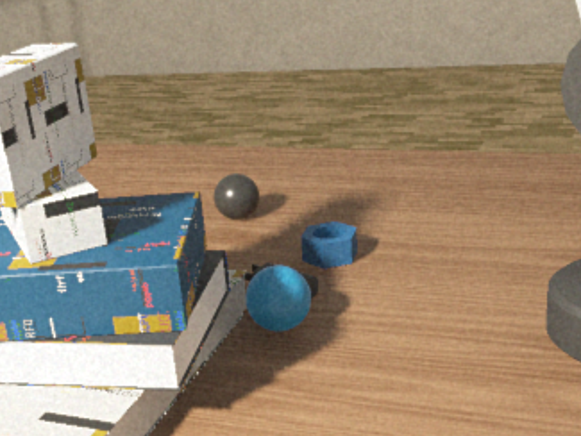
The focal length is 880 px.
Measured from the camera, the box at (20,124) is 452 millimetres away.
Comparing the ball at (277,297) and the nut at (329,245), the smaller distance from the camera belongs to the ball.
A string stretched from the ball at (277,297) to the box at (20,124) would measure 191 millimetres.
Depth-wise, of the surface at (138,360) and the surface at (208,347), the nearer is the surface at (138,360).
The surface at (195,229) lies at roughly 524 millimetres from the camera.
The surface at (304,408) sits 491 millimetres from the camera.
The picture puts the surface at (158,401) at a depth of 489 millimetres.
